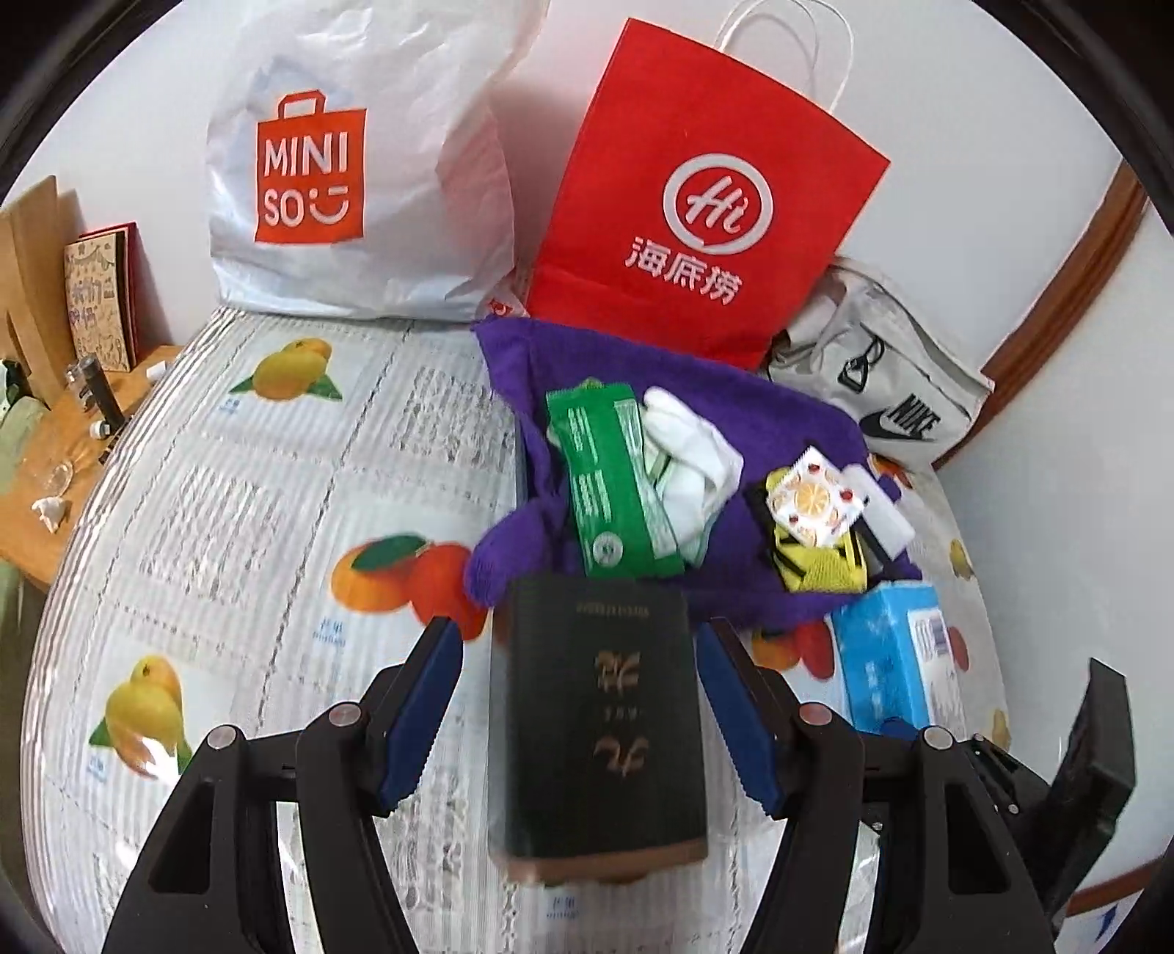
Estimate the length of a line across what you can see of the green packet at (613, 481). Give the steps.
Physical size ≈ 4.8 cm
Opposite edges: (569, 494), (648, 472)
Apparent size = √((648 − 569)² + (494 − 472)²) = 82 px
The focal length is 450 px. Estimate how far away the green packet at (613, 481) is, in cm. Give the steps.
Depth = focal length × physical size / apparent size = 450 × 4.8 / 82 = 26.3 cm
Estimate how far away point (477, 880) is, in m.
0.145
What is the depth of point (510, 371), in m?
0.267
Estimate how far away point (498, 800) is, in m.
0.141
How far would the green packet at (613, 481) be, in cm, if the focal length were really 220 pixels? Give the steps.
Depth = focal length × physical size / apparent size = 220 × 4.8 / 82 = 12.9 cm
